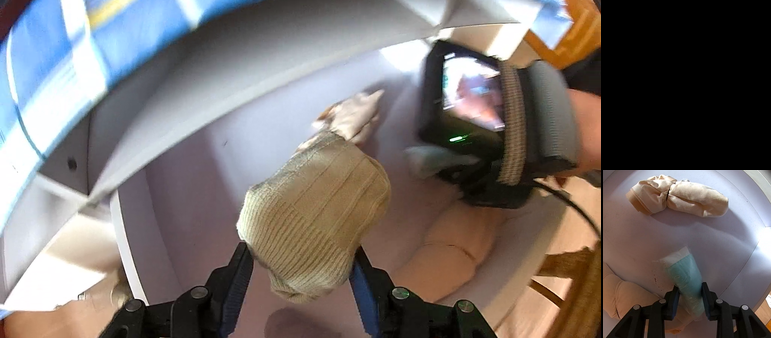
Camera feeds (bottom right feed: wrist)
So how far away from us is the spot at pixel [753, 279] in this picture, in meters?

0.179 m

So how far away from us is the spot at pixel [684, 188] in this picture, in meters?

0.100 m

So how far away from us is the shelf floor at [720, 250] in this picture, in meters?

0.168 m

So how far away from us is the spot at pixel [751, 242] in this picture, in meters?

0.173 m

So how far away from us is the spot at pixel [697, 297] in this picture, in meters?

0.107 m

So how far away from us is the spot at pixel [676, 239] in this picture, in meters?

0.160 m

